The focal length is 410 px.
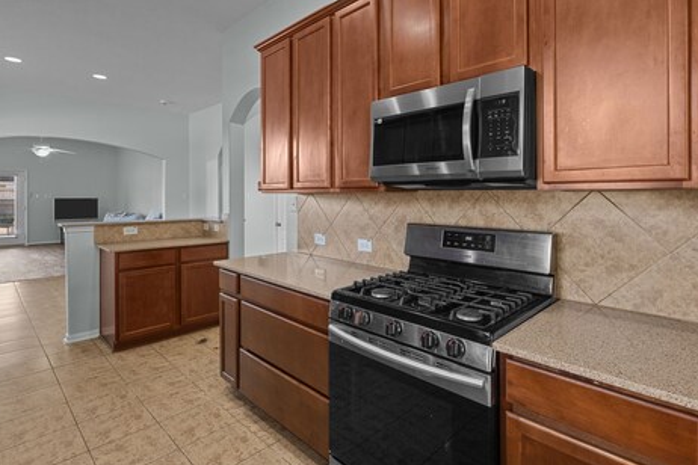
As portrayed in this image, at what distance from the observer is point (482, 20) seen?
5.22 feet

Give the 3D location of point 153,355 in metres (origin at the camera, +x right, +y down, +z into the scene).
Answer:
(-1.66, 1.04, 3.64)

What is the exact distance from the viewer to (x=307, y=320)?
207cm

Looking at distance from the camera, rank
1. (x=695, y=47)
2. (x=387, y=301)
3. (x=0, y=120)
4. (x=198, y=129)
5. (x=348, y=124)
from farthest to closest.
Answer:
1. (x=198, y=129)
2. (x=0, y=120)
3. (x=348, y=124)
4. (x=387, y=301)
5. (x=695, y=47)

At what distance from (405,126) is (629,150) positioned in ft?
3.03

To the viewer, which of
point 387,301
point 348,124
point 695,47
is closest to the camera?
point 695,47

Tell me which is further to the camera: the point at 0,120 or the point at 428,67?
the point at 0,120

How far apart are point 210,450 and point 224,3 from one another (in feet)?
11.4

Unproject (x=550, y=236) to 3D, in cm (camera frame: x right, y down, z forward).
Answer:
(86, 1, 170)

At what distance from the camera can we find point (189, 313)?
4.08 m

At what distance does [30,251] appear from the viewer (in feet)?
33.4

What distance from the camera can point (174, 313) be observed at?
3.98 metres

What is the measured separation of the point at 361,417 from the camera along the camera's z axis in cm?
178

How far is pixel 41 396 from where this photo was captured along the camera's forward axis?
298cm

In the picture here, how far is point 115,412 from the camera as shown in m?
2.74

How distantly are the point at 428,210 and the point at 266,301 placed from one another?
1.04m

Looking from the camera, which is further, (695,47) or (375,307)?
(375,307)

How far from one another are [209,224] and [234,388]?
85.9 inches

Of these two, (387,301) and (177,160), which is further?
(177,160)

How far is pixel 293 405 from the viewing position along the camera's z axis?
7.37 ft

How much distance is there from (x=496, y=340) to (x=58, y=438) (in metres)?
2.56

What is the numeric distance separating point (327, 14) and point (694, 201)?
2.01 meters

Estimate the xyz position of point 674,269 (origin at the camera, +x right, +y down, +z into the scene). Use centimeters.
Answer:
(117, 13, 143)
